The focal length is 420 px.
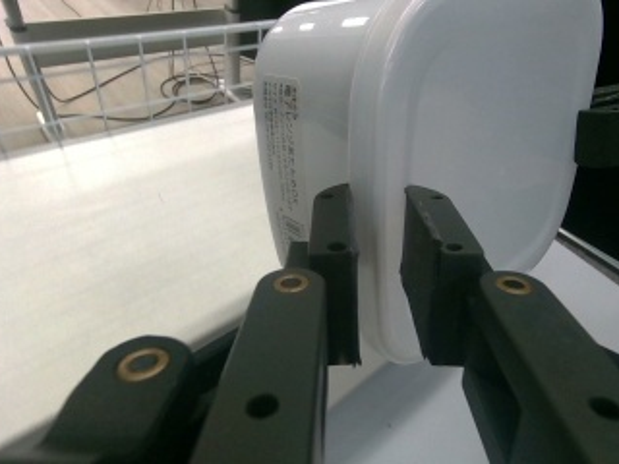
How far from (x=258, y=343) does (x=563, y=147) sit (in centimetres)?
17.0

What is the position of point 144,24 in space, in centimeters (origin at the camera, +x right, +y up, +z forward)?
(-55.9, 71.0, 148.6)

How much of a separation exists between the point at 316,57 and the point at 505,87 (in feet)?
0.231

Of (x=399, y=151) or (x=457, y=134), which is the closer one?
(x=399, y=151)

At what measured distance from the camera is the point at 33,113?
5.542 ft

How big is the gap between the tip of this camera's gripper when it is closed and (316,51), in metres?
0.069

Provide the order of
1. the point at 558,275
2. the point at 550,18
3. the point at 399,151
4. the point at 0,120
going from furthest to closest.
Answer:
the point at 0,120 → the point at 558,275 → the point at 550,18 → the point at 399,151

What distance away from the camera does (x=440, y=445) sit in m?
0.338

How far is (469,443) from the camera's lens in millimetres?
341

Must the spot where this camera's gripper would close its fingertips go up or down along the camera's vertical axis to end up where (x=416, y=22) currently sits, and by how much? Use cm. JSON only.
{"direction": "up", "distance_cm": 5.4}

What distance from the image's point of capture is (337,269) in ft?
0.279

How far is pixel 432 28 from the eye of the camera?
0.343ft

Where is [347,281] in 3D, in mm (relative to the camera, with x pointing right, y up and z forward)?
(8, -10, 86)

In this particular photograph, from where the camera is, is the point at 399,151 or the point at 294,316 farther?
the point at 399,151

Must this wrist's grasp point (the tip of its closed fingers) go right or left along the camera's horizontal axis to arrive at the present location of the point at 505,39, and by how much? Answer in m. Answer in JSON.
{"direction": "right", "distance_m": 0.043}

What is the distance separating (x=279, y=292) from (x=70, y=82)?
2.216m

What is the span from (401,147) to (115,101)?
2.000 meters

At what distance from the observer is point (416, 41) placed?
4.06 inches

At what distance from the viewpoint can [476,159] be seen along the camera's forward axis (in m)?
0.157

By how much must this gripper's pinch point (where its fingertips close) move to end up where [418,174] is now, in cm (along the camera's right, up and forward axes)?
(1.4, 2.0, 2.2)

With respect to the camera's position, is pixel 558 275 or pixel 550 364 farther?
pixel 558 275

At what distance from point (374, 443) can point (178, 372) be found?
32.1 cm

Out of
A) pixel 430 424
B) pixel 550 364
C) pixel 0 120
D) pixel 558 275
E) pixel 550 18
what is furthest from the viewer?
pixel 0 120

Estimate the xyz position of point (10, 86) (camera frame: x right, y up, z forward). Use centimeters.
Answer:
(-119.5, 58.8, 180.5)

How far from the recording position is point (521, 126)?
0.161 metres

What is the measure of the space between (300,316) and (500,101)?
0.125 metres

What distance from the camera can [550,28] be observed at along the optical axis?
138 millimetres
